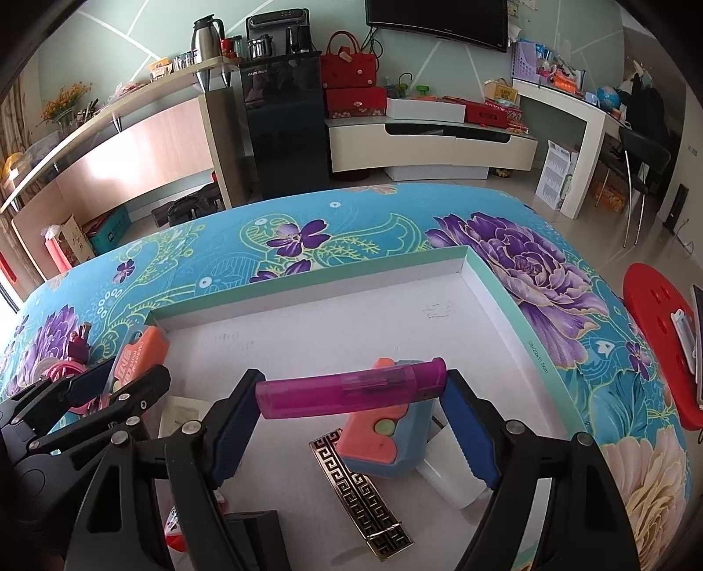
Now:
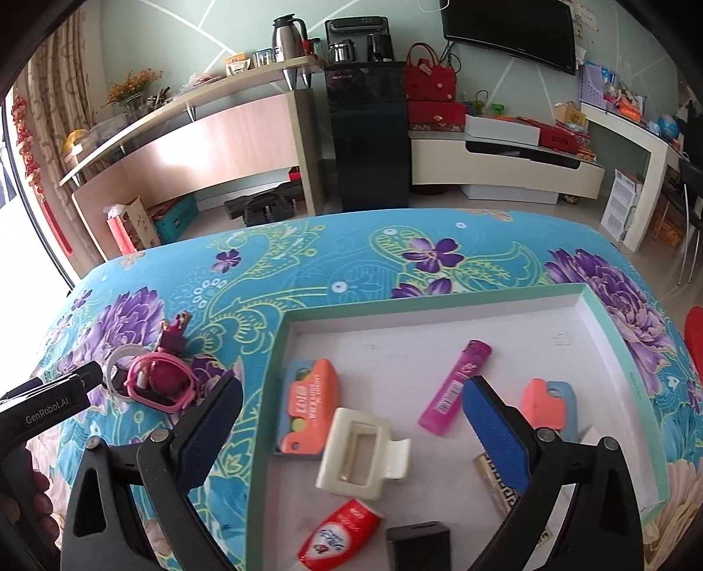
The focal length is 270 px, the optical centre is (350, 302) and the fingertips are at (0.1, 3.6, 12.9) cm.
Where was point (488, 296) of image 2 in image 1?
[342, 271]
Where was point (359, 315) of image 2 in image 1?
[212, 306]
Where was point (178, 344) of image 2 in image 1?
[83, 353]
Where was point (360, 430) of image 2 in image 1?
[185, 415]
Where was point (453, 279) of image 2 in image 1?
[313, 259]
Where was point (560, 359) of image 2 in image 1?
[434, 333]
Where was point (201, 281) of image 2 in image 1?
[104, 293]
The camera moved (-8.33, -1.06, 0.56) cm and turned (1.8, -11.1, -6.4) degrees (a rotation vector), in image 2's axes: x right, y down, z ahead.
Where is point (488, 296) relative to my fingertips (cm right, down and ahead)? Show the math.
Match in image 1: (342, 271)
Lens distortion: too large to triangulate
Depth ~ 20.3 cm
Right of the camera ~ 11.5 cm
Down from the camera ~ -0.5 cm
Offset = (right, down, depth) - fingertips = (11.5, -0.5, 20.3) - (0.1, 3.6, 12.9) = (11.4, -4.1, 7.4) cm
Between the fingers? no
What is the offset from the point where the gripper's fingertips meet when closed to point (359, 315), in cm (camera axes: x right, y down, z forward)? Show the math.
Match in image 1: (212, 306)
Lens distortion: too large to triangulate
Depth ~ 21.5 cm
Right of the camera = (x - centre x) * depth / focal length = (359 - 350) * 21.5 / 270 = 0.7 cm
Down from the camera = (y - centre y) * depth / focal length = (315 - 302) * 21.5 / 270 = 1.0 cm
Offset = (right, down, depth) - fingertips = (0.7, 1.0, 21.5) - (0.1, 3.6, 12.9) = (0.6, -2.6, 8.6) cm
Between the fingers? no
